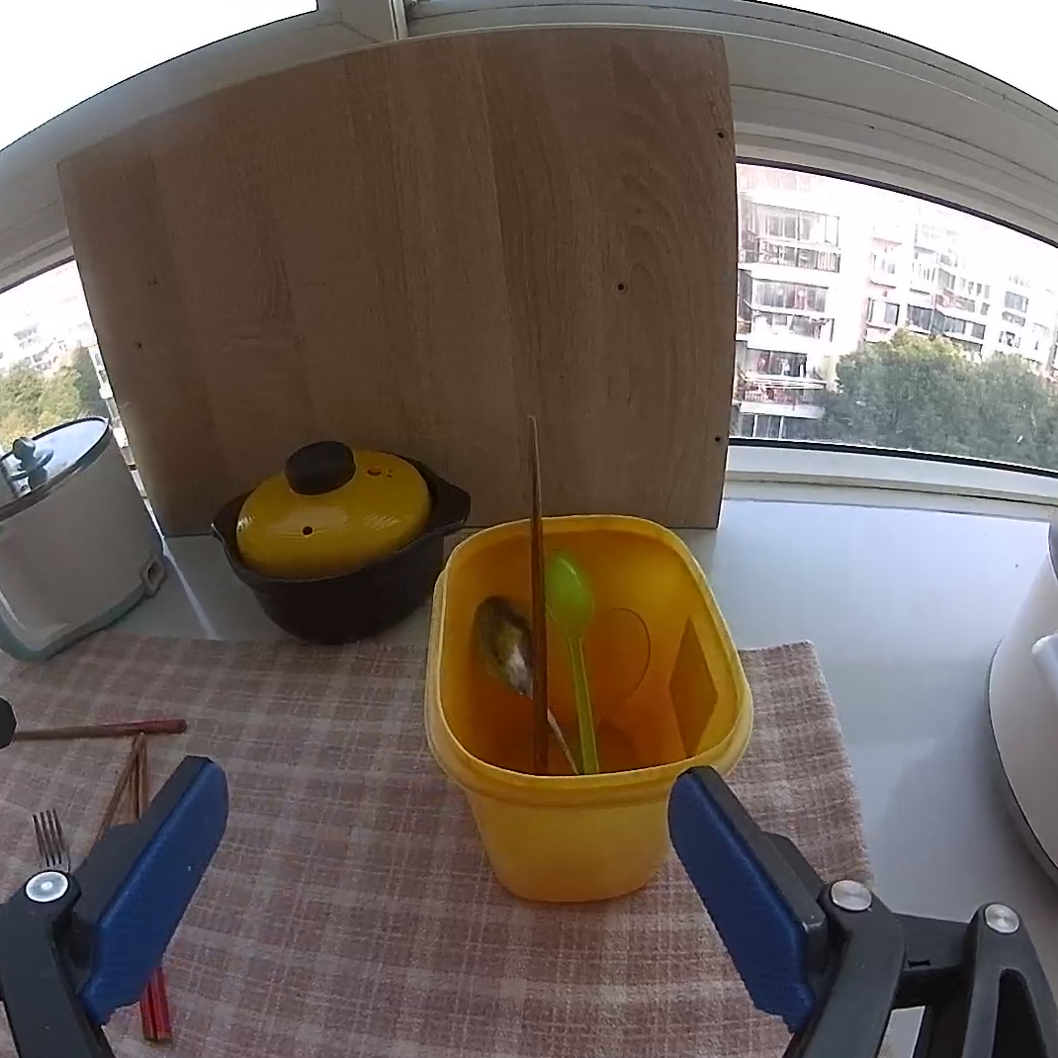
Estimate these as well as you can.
Checking: how far is the yellow tub near 670,699 from the teal-and-white appliance near 60,547? Use cm. A rough figure will do. -> 46
Tell me the distance between the camera and the teal-and-white appliance near 60,547. Use cm. A rough figure will do. -> 43
Work out how far the fork near 49,833 is from the yellow lid near 335,511. Use cm. A rough figure will do. -> 30
How long is the yellow lid please? Use cm. A rough figure will do. -> 14
What's the depth of the yellow tub in this frame? Use cm. A rough figure will do. -> 28
